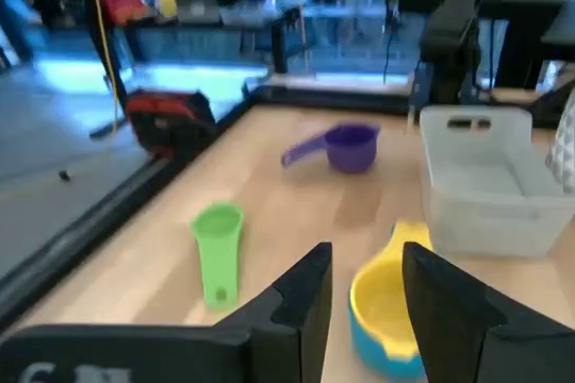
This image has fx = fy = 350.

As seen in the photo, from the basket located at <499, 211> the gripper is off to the left.
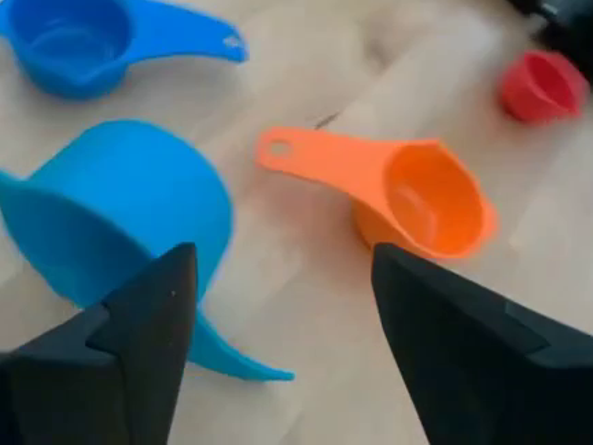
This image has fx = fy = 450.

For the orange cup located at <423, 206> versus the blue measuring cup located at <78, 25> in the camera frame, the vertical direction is down.
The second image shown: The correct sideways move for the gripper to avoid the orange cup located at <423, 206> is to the left.
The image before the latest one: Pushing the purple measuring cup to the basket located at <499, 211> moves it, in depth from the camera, closer
